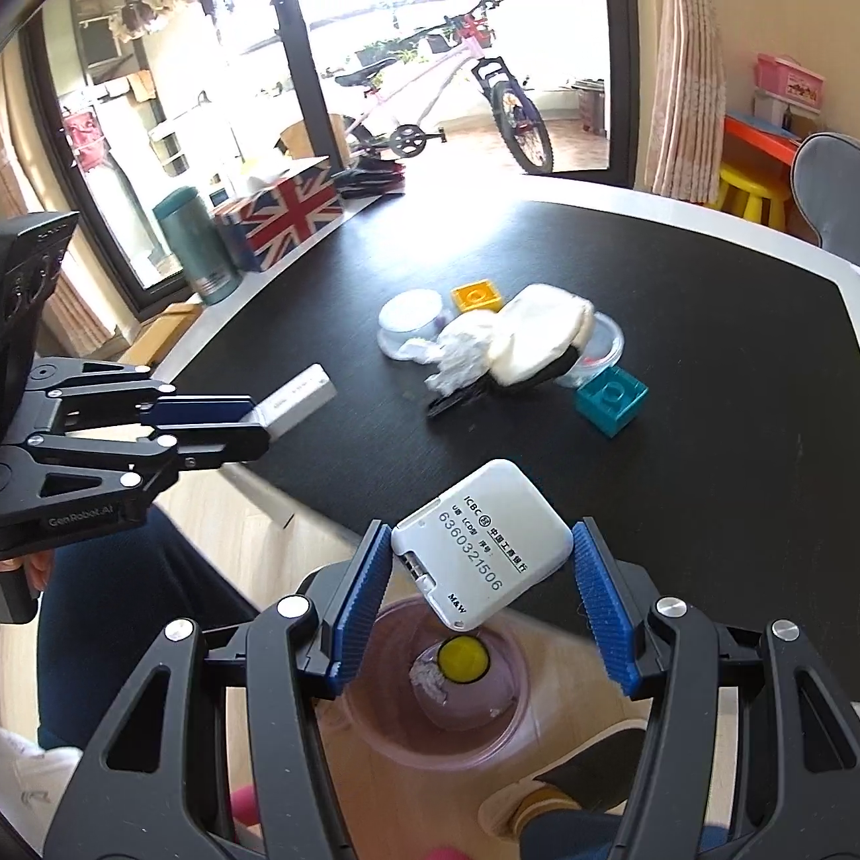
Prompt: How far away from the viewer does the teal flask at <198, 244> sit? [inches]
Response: The teal flask at <198, 244> sits about 14.3 inches away.

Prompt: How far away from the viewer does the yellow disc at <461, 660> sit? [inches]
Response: The yellow disc at <461, 660> sits about 21.0 inches away.

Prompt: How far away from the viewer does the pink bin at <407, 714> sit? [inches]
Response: The pink bin at <407, 714> sits about 19.1 inches away.

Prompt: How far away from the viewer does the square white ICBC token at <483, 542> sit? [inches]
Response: The square white ICBC token at <483, 542> sits about 4.6 inches away.

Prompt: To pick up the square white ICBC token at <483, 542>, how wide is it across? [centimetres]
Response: The square white ICBC token at <483, 542>: about 4.7 centimetres.

